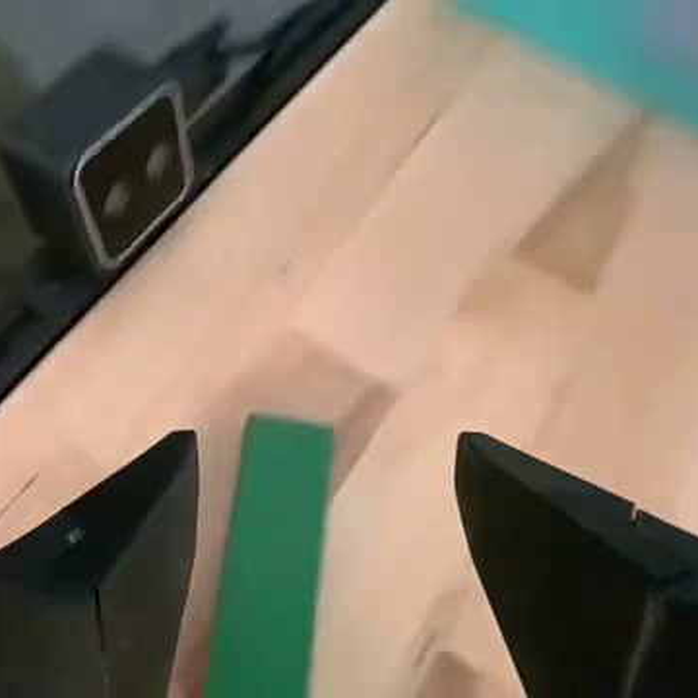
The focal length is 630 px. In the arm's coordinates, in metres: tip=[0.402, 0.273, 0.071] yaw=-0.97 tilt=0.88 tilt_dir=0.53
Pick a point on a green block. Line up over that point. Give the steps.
Green block: pixel (268, 584)
Going straight down, the gripper lands at: (307, 533)
Error right in the image ≈ -0.010 m
Error up in the image ≈ -0.013 m
Image right, in the arm's axes = (cos(yaw), sin(yaw)) = (cos(-0.97), sin(-0.97)) = (0.565, -0.825)
Image up, in the arm's axes = (-sin(yaw), cos(yaw)) = (0.825, 0.565)
Move = error right × image right + error up × image up = -0.010 × (0.565, -0.825) + (-0.013) × (0.825, 0.565) = (-0.016, 0.001) m
Target = tip + move = (0.402, 0.273) + (-0.016, 0.001) = (0.386, 0.274) m
Distance to move = √((-0.016)² + 0.001²) = 0.016 m
Already lined up (within 0.02 m)? 0.016 < 0.02, so yes
